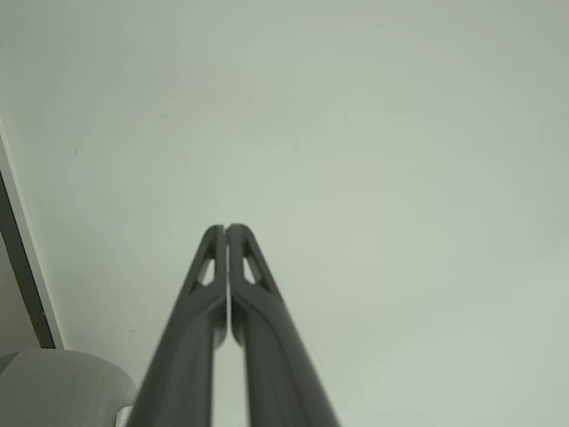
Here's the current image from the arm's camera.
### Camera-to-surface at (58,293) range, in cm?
80.0 cm.

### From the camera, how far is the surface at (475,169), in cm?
74.4 cm.

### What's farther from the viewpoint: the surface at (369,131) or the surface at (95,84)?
The surface at (369,131).

